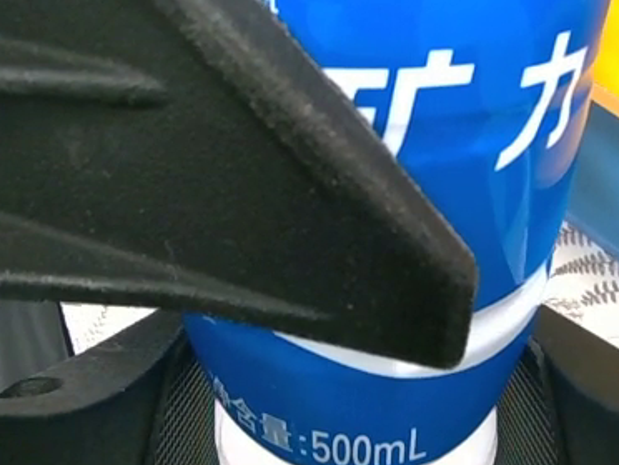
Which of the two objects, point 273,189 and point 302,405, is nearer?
point 273,189

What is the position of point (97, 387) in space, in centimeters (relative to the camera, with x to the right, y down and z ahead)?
(-3.3, 2.4, 10.7)

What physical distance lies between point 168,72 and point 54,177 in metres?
0.019

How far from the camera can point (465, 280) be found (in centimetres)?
6.0

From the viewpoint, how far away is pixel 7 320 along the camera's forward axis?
44.5cm

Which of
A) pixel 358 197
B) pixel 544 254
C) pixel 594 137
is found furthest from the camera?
pixel 594 137

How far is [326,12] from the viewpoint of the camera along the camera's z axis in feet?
0.198

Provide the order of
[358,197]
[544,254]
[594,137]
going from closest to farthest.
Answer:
1. [358,197]
2. [544,254]
3. [594,137]

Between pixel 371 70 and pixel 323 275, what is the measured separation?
0.020m

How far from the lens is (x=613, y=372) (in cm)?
10.5

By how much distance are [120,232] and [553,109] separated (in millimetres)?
48

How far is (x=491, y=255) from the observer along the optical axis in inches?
3.03

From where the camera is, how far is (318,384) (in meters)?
0.083

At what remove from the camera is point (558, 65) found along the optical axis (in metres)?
0.068

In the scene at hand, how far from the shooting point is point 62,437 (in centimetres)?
9.5

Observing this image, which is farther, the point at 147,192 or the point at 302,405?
the point at 302,405

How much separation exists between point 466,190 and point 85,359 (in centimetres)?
6.3

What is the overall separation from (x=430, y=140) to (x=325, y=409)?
0.127ft

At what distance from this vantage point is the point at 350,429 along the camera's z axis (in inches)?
3.45

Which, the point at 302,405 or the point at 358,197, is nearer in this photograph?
the point at 358,197

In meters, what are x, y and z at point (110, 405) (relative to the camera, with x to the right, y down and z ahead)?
(-0.031, 0.027, 0.108)

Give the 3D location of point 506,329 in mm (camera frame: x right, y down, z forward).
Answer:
(26, 13, 85)
